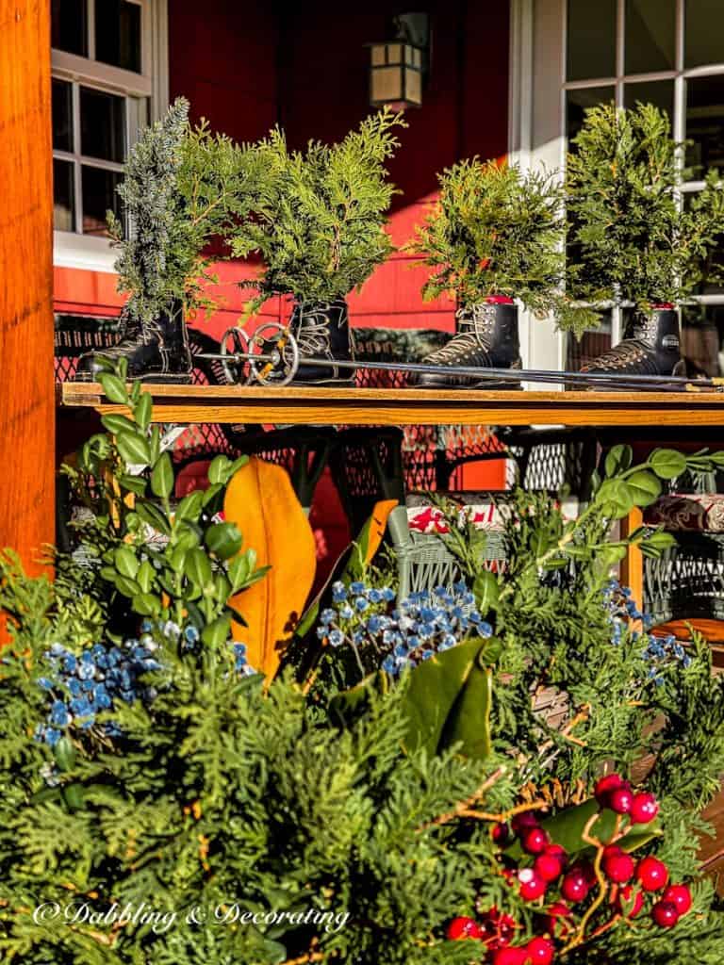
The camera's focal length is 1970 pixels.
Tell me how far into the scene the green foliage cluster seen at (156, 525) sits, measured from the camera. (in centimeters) 148.8 cm.
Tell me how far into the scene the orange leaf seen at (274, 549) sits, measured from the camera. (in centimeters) 159.6 cm.
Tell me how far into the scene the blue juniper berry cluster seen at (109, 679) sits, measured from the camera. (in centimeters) 145.4 cm.
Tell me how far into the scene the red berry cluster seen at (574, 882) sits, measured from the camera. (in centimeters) 141.2 cm.
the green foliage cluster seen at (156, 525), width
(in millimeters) 164 mm.
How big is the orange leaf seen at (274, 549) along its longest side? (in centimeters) 17.3 cm.
